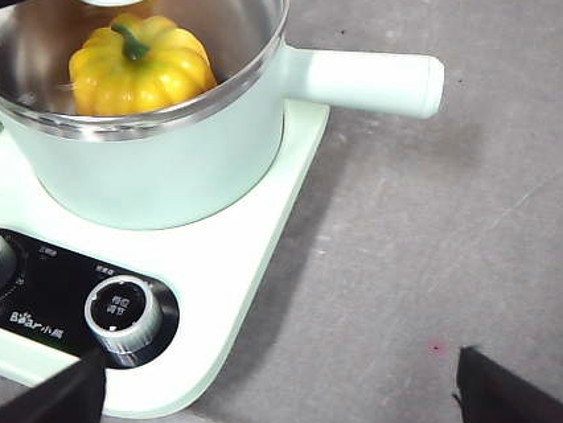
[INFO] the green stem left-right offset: left 79mm
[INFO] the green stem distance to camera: 325mm
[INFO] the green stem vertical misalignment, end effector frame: up 46mm
